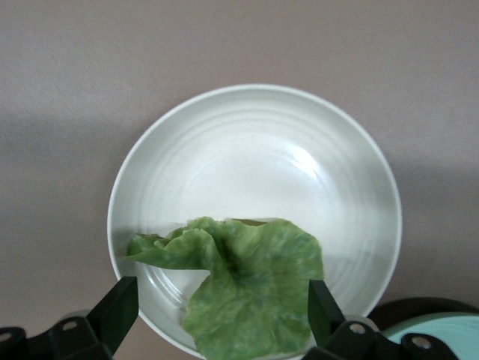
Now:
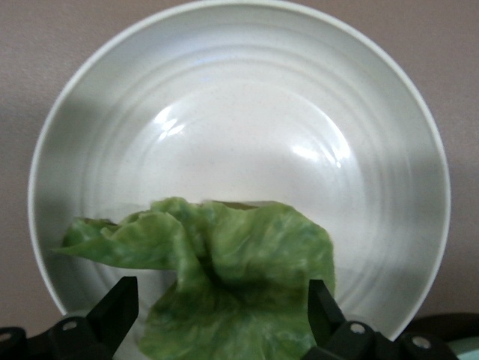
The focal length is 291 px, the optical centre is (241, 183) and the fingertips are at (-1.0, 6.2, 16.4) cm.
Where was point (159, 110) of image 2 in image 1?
[192, 155]
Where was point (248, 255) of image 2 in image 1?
[259, 257]
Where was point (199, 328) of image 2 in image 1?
[225, 311]
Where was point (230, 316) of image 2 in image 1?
[247, 302]
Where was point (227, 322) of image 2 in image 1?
[245, 307]
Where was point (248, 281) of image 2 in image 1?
[260, 276]
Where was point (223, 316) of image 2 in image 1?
[242, 302]
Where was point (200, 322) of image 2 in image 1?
[226, 307]
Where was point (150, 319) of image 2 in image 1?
[190, 305]
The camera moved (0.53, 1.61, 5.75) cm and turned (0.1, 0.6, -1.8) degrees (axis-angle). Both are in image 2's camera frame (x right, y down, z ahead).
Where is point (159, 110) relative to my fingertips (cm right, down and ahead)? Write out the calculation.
Same point in image 1: (192, 155)
Lens distortion: small
Corrected for the turn = (192, 155) rotated by (-0.1, -0.6, 1.8) degrees = (190, 154)
Disparity in y = 154 - 110 = 44 px
Pixels from centre = 154 - 183 = -29 px
Depth = (focal length * move down - pixels from centre * move ahead) / disparity = (291 * 1.61 - (-29) * 5.75) / 44 = (468.51 - (-166.75)) / 44 = 635.26 / 44 = 14.4 cm
Right of the camera = (x - centre x) * depth / focal length = (159 - 241) * 14.4 / 291 = -4.1 cm
Down from the camera = (y - centre y) * depth / focal length = (110 - 183) * 14.4 / 291 = -3.6 cm
Offset = (right, down, depth) - fingertips = (-4.1, -3.6, 14.4) - (-1.0, 6.2, 16.4) = (-3.1, -9.8, -2.0) cm
Would closing now pinch that exact spot? no
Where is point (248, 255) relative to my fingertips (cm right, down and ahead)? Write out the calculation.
Same point in image 1: (259, 257)
Lens distortion: small
Corrected for the turn = (259, 257) rotated by (-0.1, -0.6, 1.8) degrees = (254, 258)
Disparity in x = 254 - 248 = 6 px, too small to triangulate
Estimated depth ≈ 14.7 cm
Right of the camera = (x - centre x) * depth / focal length = (248 - 241) * 14.7 / 291 = 0.4 cm
Down from the camera = (y - centre y) * depth / focal length = (255 - 183) * 14.7 / 291 = 3.6 cm
Offset = (right, down, depth) - fingertips = (0.4, 3.6, 14.7) - (-1.0, 6.2, 16.4) = (1.4, -2.6, -1.7) cm
Would closing now pinch that exact spot? no
